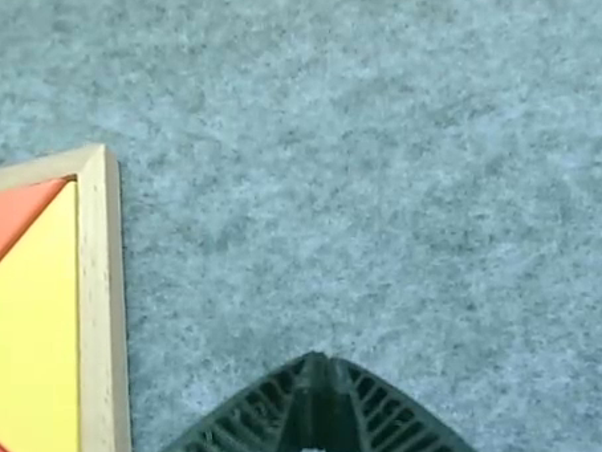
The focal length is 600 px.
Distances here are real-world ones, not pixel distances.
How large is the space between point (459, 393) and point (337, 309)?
3.9cm

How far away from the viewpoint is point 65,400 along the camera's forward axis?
0.528 feet

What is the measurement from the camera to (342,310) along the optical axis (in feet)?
0.532

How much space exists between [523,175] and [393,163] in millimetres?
38

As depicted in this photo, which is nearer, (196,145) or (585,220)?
(585,220)

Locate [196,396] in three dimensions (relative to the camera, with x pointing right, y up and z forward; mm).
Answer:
(-28, -46, 162)

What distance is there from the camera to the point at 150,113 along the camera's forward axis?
0.680ft

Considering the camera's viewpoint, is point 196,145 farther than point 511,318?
Yes

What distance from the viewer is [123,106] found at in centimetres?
21.1

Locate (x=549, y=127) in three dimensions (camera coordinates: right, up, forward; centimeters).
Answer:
(7.2, 2.9, 17.0)

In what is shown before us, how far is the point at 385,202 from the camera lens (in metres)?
0.172

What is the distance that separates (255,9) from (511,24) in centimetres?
8.8

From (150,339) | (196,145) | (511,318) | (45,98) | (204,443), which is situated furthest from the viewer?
(45,98)

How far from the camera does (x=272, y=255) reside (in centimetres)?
17.4

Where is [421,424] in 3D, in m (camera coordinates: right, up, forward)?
(0.021, -0.034, 0.100)

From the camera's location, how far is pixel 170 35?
220 millimetres

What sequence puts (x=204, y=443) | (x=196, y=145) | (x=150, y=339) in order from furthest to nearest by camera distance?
(x=196, y=145)
(x=150, y=339)
(x=204, y=443)

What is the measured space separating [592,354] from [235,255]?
3.97 inches

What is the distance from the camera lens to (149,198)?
0.633 feet

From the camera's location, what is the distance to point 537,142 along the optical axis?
0.168 metres

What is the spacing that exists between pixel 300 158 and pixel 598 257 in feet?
0.297

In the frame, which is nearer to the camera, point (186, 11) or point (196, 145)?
point (196, 145)

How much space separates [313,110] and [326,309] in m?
0.066
